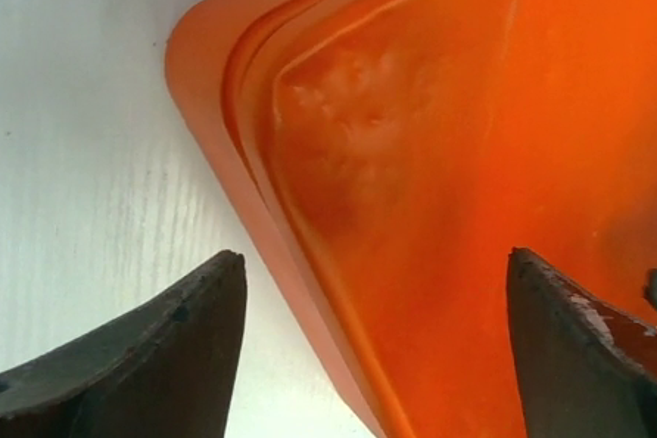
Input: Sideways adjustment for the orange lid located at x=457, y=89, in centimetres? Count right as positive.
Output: +2.2
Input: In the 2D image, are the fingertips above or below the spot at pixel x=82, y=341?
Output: above
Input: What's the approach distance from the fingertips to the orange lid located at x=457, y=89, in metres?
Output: 0.043
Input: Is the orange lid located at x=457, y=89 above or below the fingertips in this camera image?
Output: above
